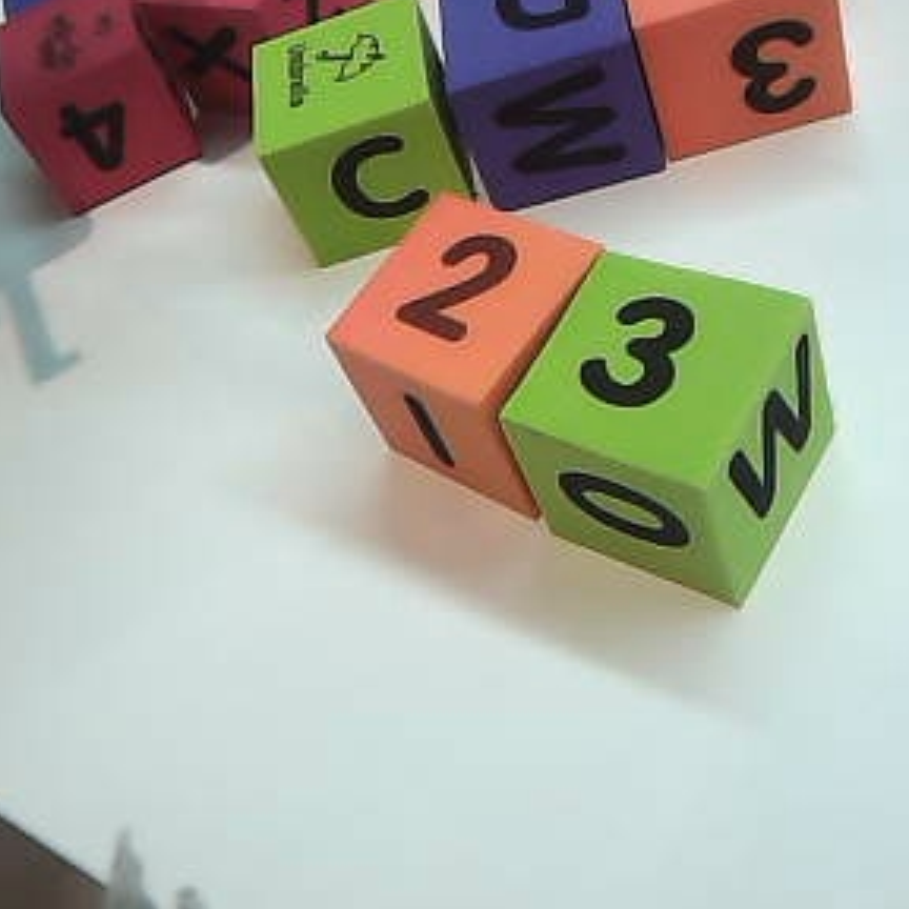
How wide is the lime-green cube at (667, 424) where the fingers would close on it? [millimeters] The true width of the lime-green cube at (667, 424) is 65 mm.
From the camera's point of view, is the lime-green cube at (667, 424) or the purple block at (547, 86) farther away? Between the purple block at (547, 86) and the lime-green cube at (667, 424), the more distant from the lens is the purple block.
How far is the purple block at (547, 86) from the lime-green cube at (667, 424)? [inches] Going straight from the purple block at (547, 86) to the lime-green cube at (667, 424) covers 4.8 in.
